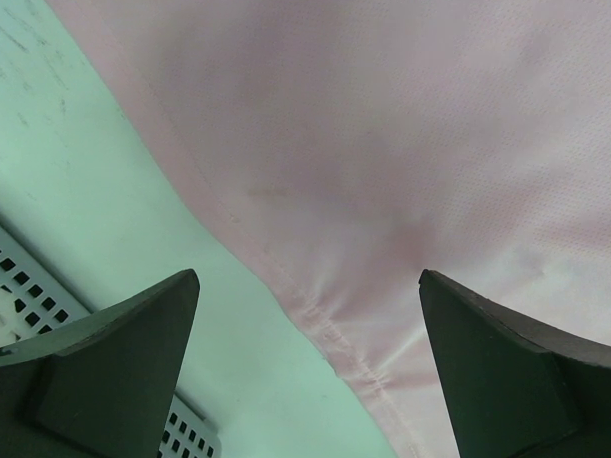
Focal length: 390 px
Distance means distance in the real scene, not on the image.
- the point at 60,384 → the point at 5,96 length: 7 inches
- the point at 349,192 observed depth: 6 inches
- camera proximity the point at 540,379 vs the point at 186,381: The point at 540,379
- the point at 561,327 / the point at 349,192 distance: 4 inches
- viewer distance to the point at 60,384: 3 inches
